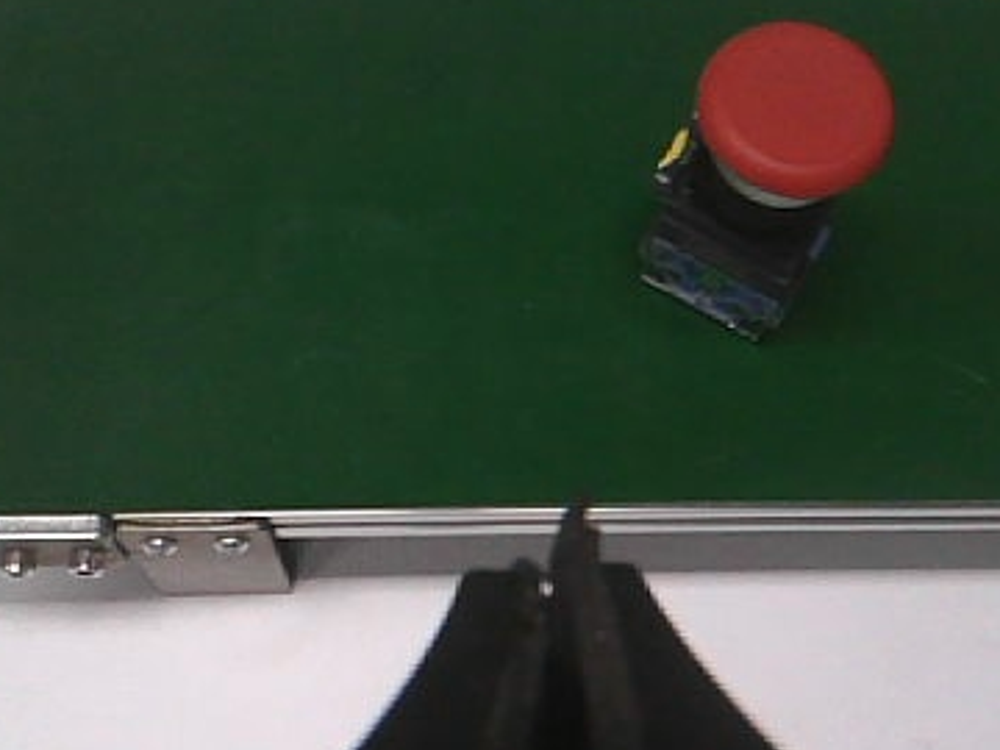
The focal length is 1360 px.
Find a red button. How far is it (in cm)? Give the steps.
Position in the image: (795, 101)
Endpoints: (698, 111), (893, 111)
Size in pixels = 893 − 698 = 195 px
Real size ≈ 3.7 cm
Distance = focal length × real size ÷ size in pixels = 1360 × 3.7 ÷ 195 = 25.8 cm
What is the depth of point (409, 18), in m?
0.35
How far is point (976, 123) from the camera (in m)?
0.35
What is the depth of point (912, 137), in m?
0.34
